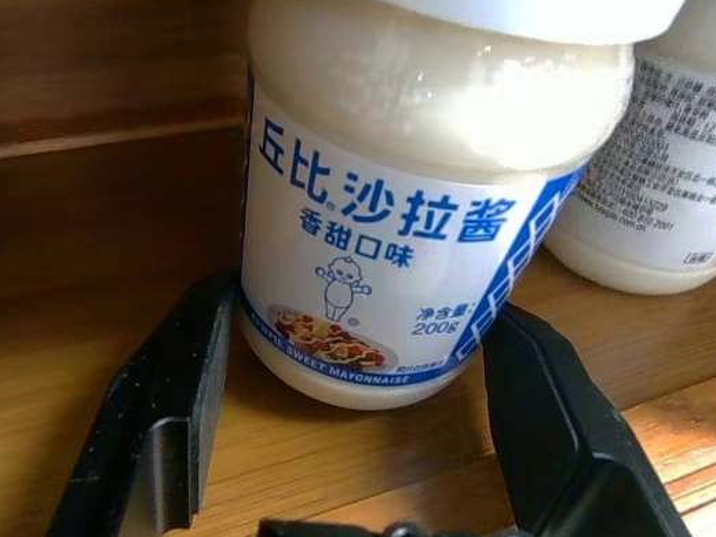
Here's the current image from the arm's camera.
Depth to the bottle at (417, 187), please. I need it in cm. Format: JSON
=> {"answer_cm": 6.9}
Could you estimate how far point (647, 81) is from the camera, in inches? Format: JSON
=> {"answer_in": 4.2}
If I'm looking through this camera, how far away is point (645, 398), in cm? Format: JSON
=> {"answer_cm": 12.3}
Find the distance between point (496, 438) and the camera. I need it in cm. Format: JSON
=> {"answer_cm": 10.5}
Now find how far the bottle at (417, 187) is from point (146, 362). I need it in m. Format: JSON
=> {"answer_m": 0.047}
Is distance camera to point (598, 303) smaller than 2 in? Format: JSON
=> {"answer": false}
